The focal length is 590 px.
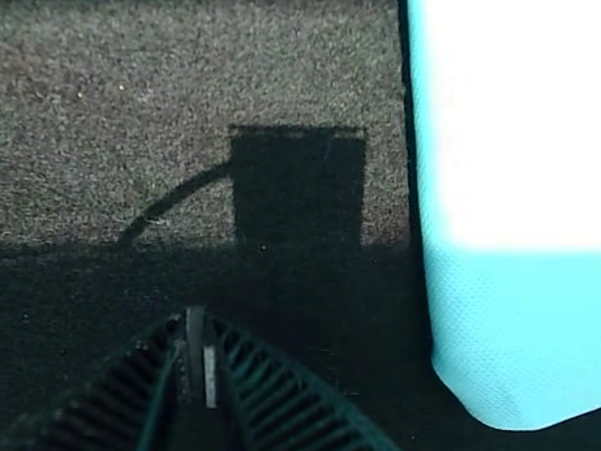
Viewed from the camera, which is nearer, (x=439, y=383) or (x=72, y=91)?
(x=72, y=91)

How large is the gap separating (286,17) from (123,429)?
4.24 inches

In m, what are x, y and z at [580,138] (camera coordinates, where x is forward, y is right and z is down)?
(0.163, 0.073, -0.023)

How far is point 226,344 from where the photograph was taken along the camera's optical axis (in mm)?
121

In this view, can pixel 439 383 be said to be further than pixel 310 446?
Yes

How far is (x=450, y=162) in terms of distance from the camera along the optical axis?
16.6 centimetres

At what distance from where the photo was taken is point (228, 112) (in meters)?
0.161

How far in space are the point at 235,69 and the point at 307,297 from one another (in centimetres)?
7.5

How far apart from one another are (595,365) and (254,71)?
141 mm

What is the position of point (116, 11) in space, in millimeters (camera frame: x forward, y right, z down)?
(146, -45, -53)

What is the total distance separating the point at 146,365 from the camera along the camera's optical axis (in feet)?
0.355

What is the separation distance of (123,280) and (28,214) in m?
0.034

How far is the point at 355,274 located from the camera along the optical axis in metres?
0.190

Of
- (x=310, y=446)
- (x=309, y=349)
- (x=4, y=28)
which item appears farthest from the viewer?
(x=309, y=349)

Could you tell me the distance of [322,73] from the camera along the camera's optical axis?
16.1 cm

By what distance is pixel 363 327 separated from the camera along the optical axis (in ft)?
0.654

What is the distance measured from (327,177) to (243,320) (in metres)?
0.055

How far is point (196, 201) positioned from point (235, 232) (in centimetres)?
1.5

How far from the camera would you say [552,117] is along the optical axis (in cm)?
16.1

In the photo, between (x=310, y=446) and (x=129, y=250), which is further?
(x=129, y=250)

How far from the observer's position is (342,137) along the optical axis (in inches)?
6.66

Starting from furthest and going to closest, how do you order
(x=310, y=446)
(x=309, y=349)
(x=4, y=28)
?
(x=309, y=349) → (x=4, y=28) → (x=310, y=446)

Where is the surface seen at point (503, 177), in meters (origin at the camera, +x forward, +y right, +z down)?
(0.167, 0.055, -0.013)
